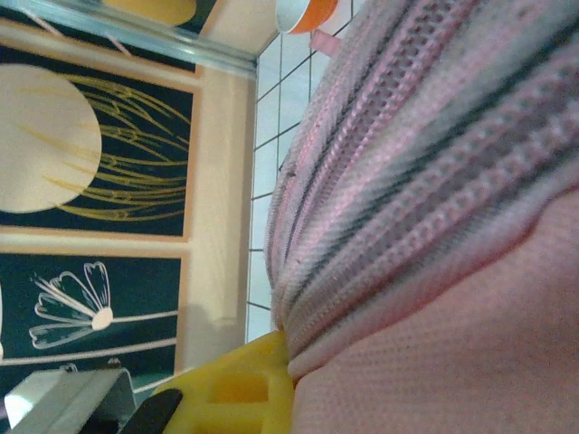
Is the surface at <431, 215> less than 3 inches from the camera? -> Yes
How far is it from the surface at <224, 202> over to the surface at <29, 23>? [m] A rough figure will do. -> 0.46 metres
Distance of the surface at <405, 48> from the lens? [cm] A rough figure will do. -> 7 centimetres
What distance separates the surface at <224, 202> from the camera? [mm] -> 767 millimetres
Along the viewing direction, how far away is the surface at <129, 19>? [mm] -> 675 millimetres
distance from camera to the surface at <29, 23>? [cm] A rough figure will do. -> 62 centimetres
